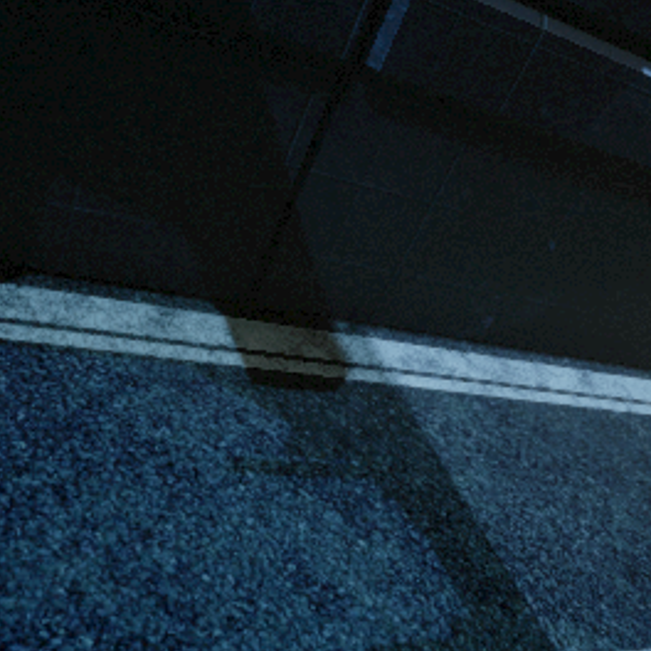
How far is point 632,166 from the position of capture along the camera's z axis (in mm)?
7532

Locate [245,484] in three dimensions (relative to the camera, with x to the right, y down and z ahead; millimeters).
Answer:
(-548, 1095, 5256)

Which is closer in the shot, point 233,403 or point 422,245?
point 233,403

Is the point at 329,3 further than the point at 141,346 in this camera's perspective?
No

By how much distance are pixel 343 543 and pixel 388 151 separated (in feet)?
10.8

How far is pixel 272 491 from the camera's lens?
209 inches

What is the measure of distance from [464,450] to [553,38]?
3.35 metres

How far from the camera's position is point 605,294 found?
874cm

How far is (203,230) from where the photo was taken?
655 cm

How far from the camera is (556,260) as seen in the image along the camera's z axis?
816cm

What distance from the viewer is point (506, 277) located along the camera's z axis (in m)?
8.07

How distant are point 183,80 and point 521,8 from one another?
8.49 ft

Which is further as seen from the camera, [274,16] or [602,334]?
[602,334]

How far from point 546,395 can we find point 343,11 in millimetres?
4451

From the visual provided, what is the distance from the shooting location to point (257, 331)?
6.95 meters

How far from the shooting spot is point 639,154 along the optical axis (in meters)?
7.39

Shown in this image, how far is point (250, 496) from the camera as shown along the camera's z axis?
17.0 feet

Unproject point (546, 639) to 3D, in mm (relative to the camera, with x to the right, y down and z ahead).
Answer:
(1484, 2137, 5191)

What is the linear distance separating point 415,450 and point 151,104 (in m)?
3.33

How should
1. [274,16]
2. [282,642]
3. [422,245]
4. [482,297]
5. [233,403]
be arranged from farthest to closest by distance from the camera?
[482,297] → [422,245] → [233,403] → [274,16] → [282,642]

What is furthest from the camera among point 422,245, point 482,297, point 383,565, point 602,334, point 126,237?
point 602,334

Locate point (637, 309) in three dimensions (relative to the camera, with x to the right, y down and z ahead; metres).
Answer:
(3.53, -0.14, 9.09)

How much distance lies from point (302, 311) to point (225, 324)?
3.24ft
